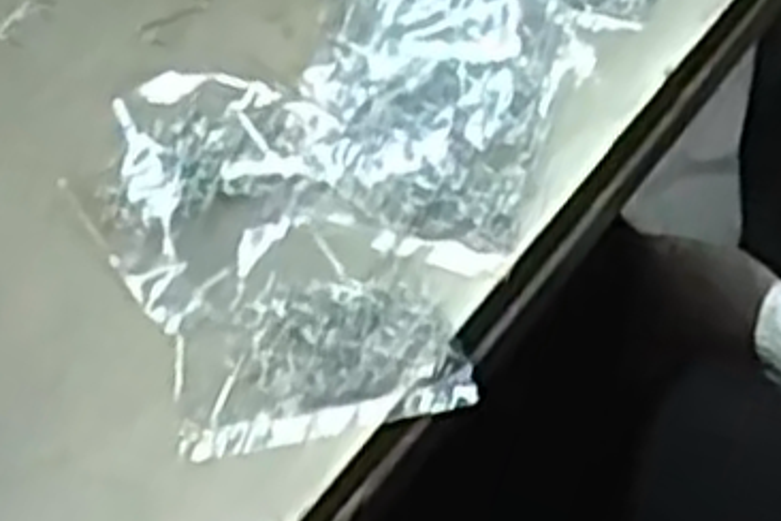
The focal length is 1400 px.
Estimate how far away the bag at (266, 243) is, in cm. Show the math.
Opposite edges: (197, 72), (334, 436)
Real size ≈ 13.6 cm
Size in pixels = √((334 - 197)² + (436 - 72)²) = 389 px
Depth = focal length × real size / size in pixels = 1400 × 13.6 / 389 = 48.9 cm
